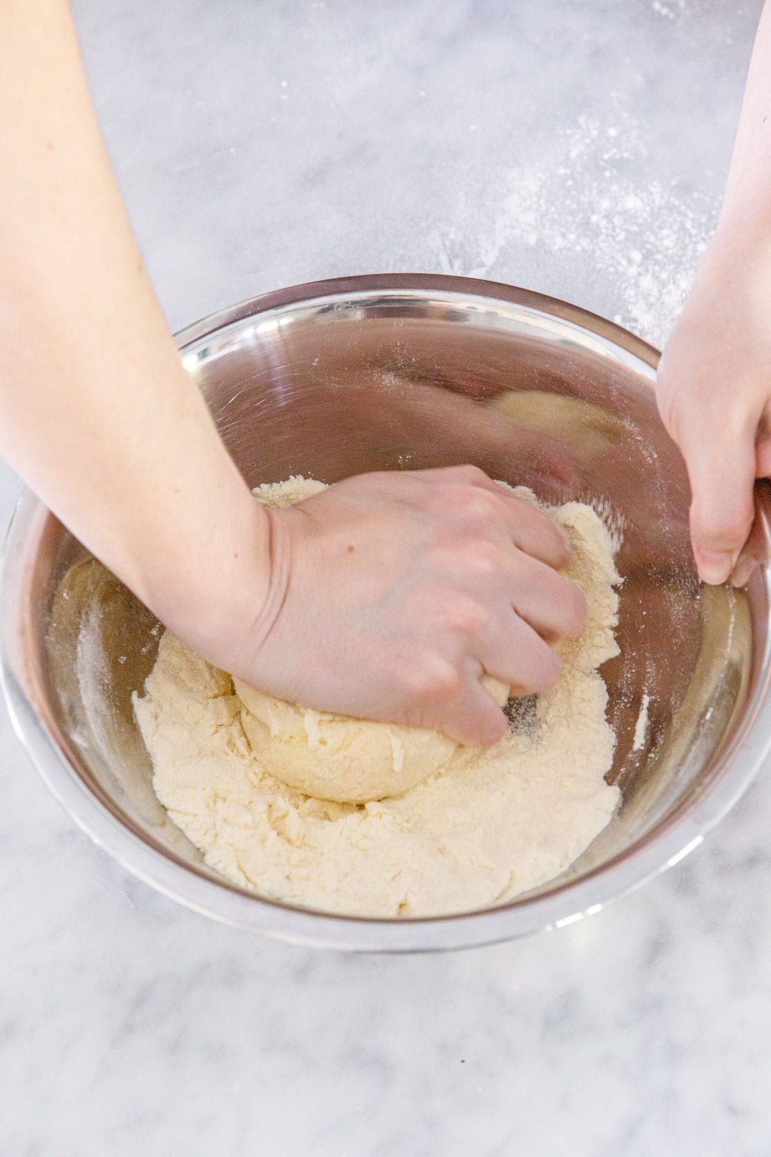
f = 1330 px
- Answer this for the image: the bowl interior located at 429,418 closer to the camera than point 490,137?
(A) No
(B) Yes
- B
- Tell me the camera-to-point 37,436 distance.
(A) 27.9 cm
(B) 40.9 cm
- B
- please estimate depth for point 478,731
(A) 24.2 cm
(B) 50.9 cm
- B
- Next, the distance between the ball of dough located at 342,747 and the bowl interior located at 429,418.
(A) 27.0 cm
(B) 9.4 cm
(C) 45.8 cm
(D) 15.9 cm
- D
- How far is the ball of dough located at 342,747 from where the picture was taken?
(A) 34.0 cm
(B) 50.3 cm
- B
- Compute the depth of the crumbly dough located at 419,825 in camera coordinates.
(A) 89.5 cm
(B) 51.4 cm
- B
